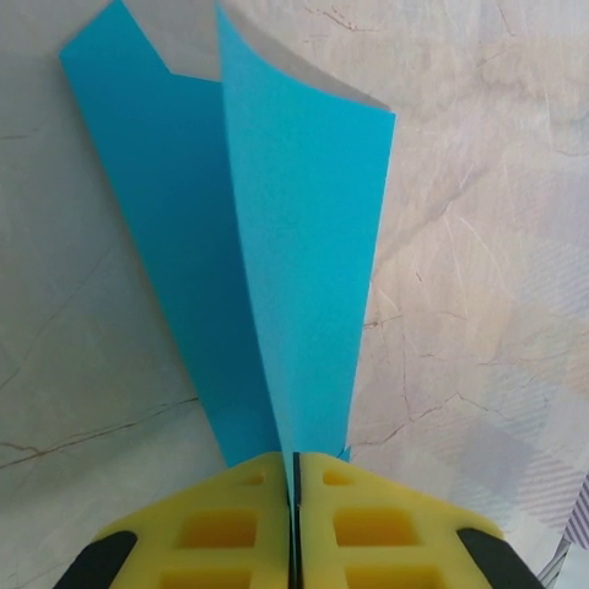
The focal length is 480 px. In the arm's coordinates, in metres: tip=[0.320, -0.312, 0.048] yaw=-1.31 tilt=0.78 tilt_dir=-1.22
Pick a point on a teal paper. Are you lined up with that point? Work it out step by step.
Teal paper: at (153, 122)
Spot straight below the gripper: (209, 417)
Offset right in the image ≈ -0.006 m
Offset up in the image ≈ 0.065 m
Image right, in the arm's axes = (cos(yaw), sin(yaw)) = (cos(-1.31), sin(-1.31)) = (0.258, -0.966)
Image up, in the arm's axes = (-sin(yaw), cos(yaw)) = (0.966, 0.258)
Move = offset right * image right + offset up * image up = -0.006 * (0.258, -0.966) + 0.065 * (0.966, 0.258) = (0.061, 0.023) m
Target = tip + move = (0.320, -0.312) + (0.061, 0.023) = (0.381, -0.289) m
Distance to move = sqrt(0.061^2 + 0.023^2) = 0.065 m
Lined up (within 0.02 m)? 0.065 >= 0.02, so no
